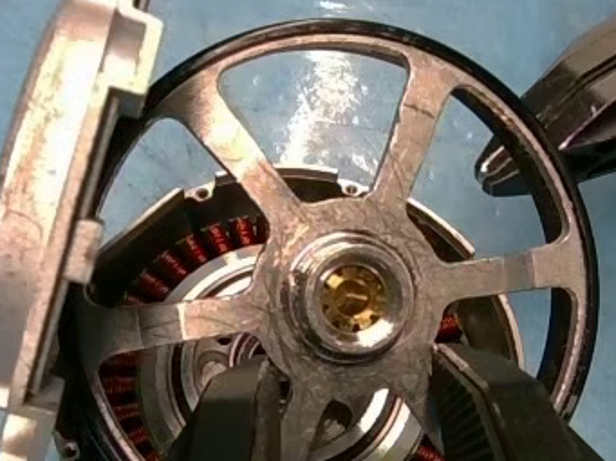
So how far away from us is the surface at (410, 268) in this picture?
104 mm

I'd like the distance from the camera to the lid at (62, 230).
85 mm

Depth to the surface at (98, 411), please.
115 mm

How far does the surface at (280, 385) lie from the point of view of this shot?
101 mm

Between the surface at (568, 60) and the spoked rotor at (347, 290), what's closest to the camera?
the spoked rotor at (347, 290)

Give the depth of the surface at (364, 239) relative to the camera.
104 mm

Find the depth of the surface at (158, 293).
141 mm

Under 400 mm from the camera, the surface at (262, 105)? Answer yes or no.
yes

